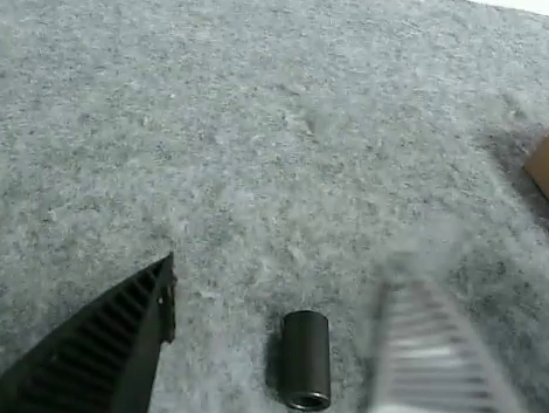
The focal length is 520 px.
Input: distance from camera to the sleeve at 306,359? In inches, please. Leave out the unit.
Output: 7.5
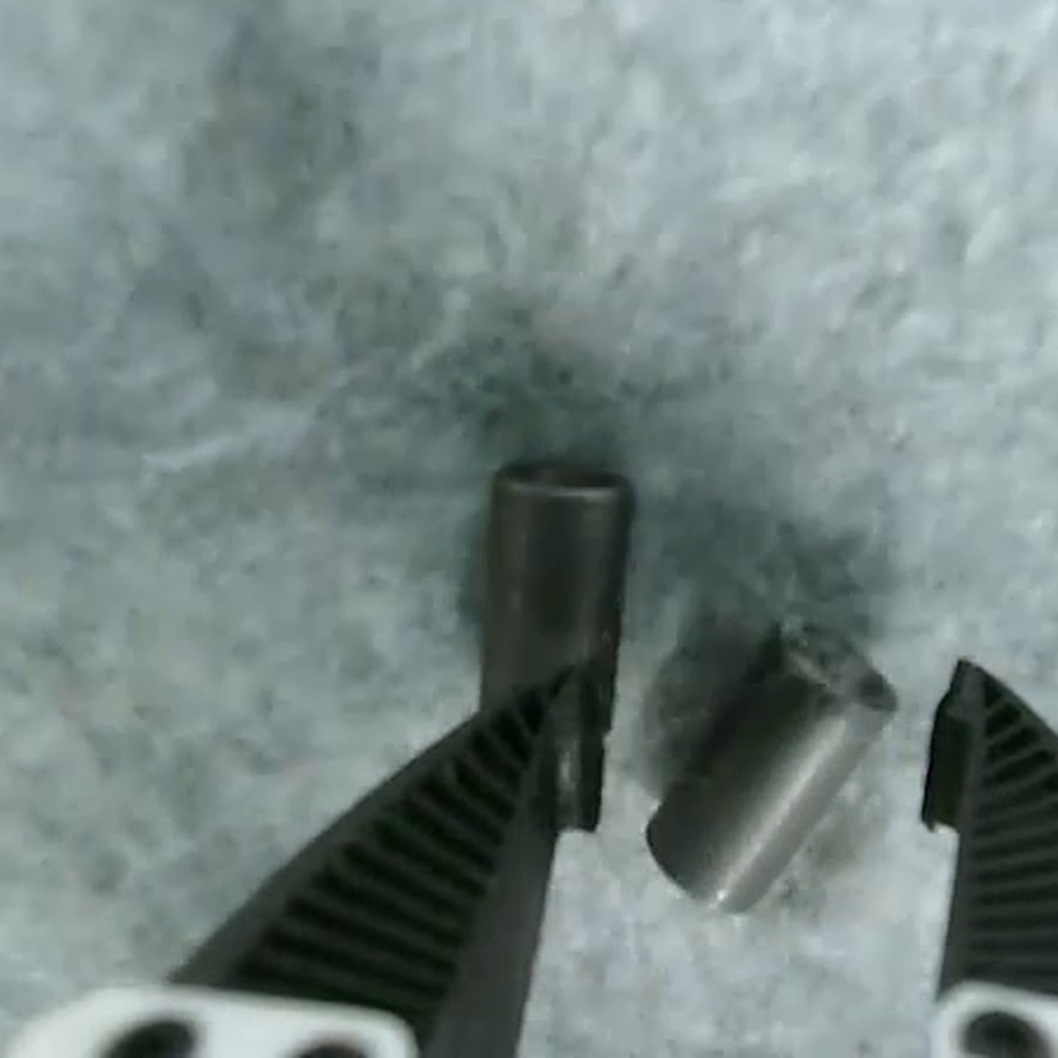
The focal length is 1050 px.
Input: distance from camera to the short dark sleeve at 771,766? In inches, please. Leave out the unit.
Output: 5.0
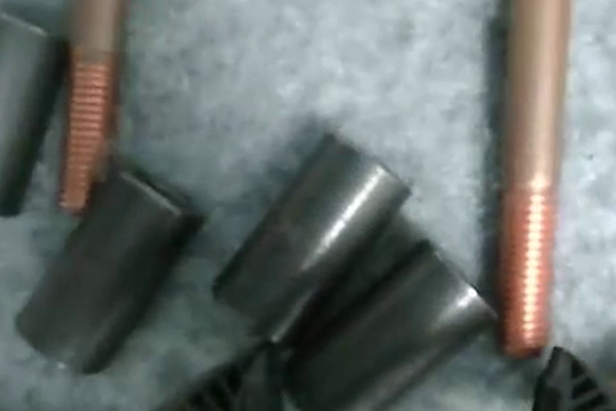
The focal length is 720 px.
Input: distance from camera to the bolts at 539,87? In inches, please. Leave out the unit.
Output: 4.5
